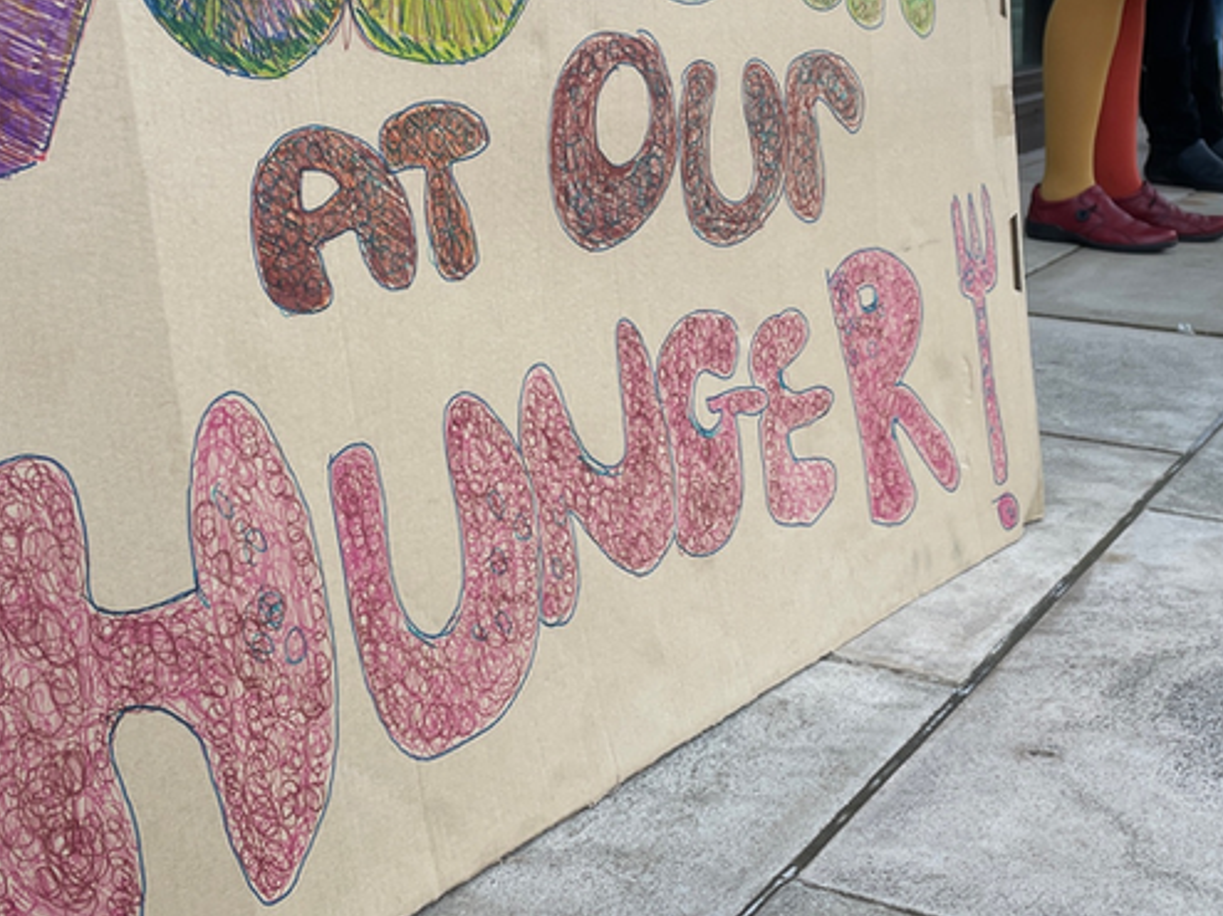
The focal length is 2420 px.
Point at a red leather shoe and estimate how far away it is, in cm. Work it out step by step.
Position in the image: (1093, 224)
Edges: (1026, 214), (1174, 238)
Apparent span = √((1174 - 1026)² + (238 - 214)²) = 150 px
Physical span ≈ 26.9 cm
Depth = focal length × physical span / apparent span = 2420 × 26.9 / 150 = 434.0 cm
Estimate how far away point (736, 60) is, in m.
2.604
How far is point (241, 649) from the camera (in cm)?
218.8
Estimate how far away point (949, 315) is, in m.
2.873
